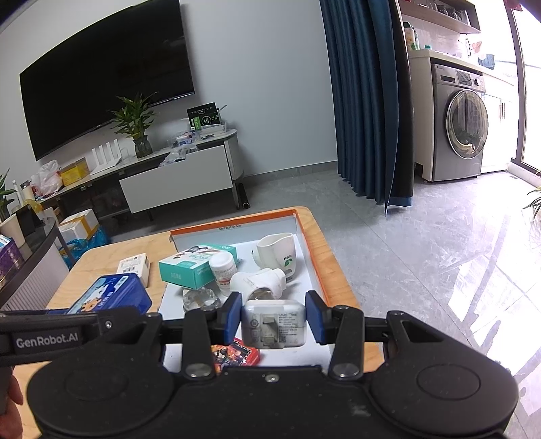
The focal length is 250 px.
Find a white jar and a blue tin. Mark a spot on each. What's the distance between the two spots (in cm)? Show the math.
White jar: at (222, 262), depth ≈ 31.3 cm
Blue tin: at (110, 291), depth ≈ 15.9 cm
Gap in the image plane ≈ 6.1 cm
Depth gap = 31.3 − 15.9 = 15.4 cm
Distance = √(gap in the image plane² + depth gap²) = √(6.1² + 15.4²) = 16.6 cm
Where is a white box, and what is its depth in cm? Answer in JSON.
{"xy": [136, 264], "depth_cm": 40.1}
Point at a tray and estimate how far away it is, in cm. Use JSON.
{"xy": [243, 232], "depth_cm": 44.0}
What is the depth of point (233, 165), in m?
1.34
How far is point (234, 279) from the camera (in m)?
0.30
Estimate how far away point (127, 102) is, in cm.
113.9
